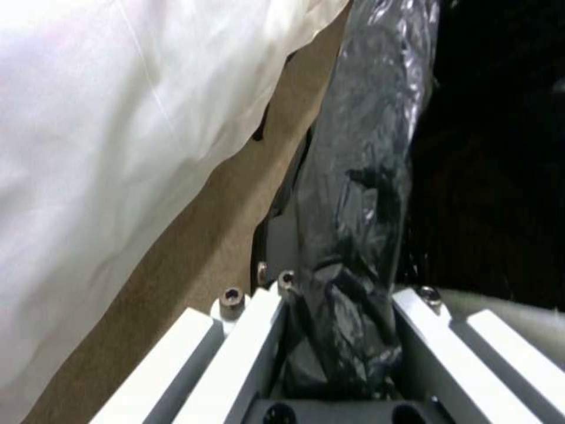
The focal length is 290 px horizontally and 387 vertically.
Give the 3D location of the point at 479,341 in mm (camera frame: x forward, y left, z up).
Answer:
(74, -51, -26)

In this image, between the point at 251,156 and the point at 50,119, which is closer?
the point at 50,119

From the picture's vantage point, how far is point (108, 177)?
0.12 meters

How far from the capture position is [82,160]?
0.364ft

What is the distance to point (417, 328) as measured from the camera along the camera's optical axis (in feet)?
0.25

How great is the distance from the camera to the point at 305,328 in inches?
3.02

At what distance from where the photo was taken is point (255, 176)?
2.228 ft

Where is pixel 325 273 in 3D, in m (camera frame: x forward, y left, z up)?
(0.074, -0.011, -0.012)

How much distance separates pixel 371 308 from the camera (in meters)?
0.07

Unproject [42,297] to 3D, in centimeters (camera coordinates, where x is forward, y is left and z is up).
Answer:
(12.3, 10.4, -2.9)

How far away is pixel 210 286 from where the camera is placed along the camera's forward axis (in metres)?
0.55

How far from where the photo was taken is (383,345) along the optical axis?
0.234 ft

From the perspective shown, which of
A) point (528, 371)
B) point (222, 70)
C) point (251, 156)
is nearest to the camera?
point (528, 371)

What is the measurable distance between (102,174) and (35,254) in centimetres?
3.3

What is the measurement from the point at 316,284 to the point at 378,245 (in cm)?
1.9

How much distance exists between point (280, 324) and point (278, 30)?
0.578ft

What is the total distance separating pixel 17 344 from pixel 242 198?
20.78 inches

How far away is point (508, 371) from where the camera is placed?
6.7cm

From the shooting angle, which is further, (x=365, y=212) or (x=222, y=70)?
(x=222, y=70)

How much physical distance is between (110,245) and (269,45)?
0.475 feet

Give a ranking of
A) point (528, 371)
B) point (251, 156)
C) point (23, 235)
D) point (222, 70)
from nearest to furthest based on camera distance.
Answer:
point (528, 371)
point (23, 235)
point (222, 70)
point (251, 156)

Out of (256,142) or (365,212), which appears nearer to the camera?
(365,212)

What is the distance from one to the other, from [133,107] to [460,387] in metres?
0.14
